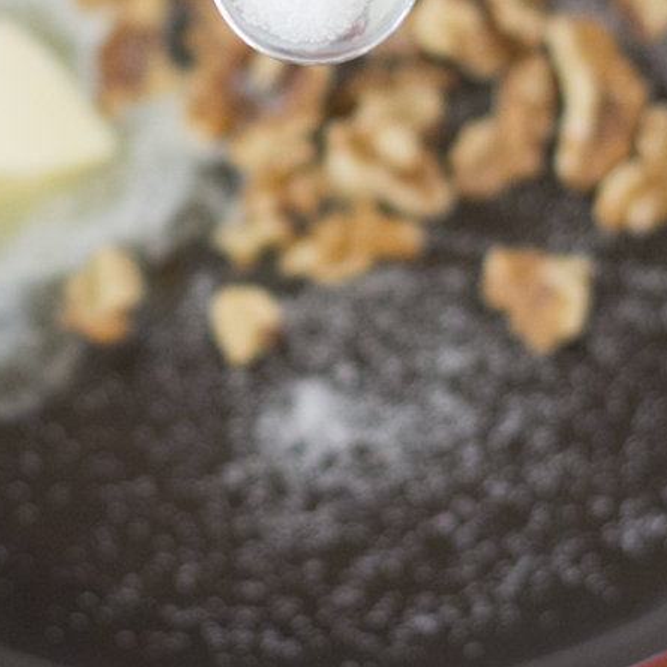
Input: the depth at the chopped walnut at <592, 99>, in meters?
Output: about 0.420 m
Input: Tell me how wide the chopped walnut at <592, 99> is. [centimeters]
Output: about 1.4 cm
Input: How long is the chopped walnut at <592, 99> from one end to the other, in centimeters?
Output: about 2.8 cm
